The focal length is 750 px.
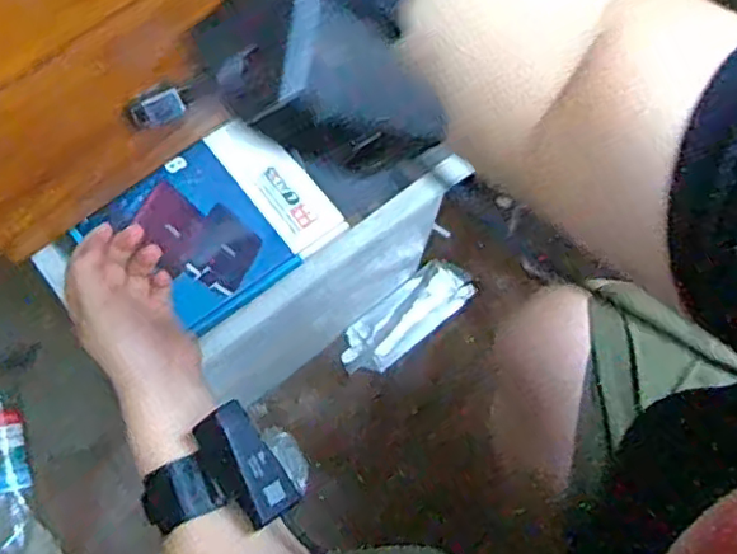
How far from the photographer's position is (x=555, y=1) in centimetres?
23.6

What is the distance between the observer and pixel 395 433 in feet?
2.884

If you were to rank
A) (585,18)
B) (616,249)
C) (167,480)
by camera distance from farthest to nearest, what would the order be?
(167,480) → (616,249) → (585,18)

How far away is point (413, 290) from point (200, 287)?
366mm

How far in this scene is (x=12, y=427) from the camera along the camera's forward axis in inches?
32.56

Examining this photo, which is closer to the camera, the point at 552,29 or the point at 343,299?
the point at 552,29

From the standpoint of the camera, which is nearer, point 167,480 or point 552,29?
point 552,29

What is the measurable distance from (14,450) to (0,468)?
0.022 meters

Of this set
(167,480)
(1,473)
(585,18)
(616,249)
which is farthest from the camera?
(1,473)

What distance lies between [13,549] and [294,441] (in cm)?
32.5

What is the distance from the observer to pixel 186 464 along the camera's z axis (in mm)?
447

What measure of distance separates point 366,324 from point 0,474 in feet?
1.424

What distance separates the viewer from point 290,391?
2.836 ft

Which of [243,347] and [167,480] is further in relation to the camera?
[243,347]

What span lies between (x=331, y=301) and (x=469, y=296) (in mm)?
167

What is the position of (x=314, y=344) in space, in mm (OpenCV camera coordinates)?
(-63, 80, 875)

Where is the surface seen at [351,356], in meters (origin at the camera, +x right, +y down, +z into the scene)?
(-0.020, 0.094, 0.883)

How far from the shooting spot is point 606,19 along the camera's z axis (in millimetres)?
236

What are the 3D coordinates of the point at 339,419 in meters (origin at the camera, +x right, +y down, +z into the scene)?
(-0.033, 0.167, 0.874)

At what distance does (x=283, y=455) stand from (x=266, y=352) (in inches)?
4.65

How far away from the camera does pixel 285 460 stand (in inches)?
32.31

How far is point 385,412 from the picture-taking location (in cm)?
88.2

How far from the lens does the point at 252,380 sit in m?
0.850
